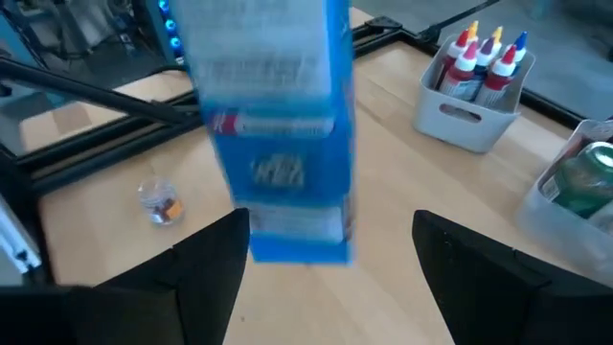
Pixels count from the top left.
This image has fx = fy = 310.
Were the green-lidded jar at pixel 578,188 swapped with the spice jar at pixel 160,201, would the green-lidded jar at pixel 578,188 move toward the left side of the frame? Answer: yes
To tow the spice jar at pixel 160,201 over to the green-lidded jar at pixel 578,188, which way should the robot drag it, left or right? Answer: right
